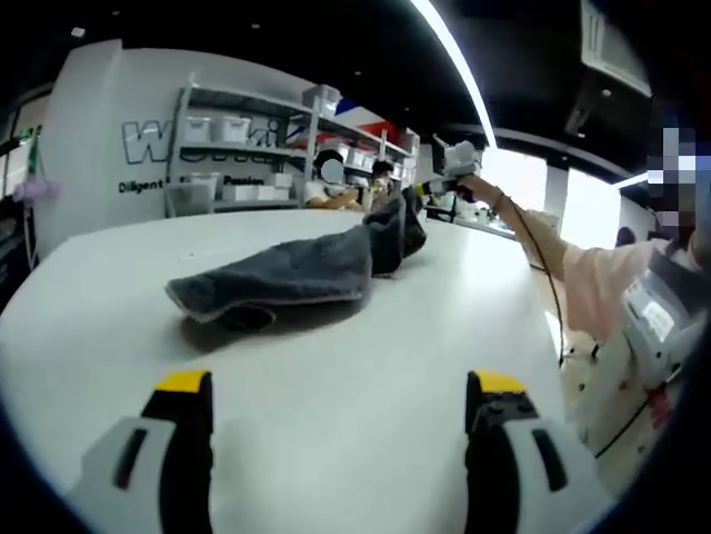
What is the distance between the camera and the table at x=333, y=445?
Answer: 11.2 cm
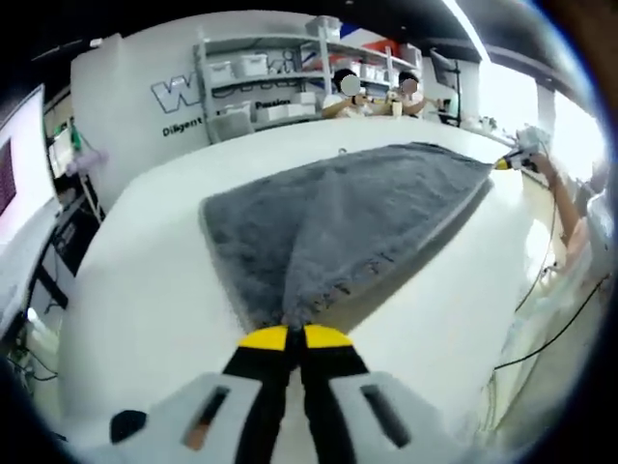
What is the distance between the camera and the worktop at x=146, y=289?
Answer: 18.2 cm
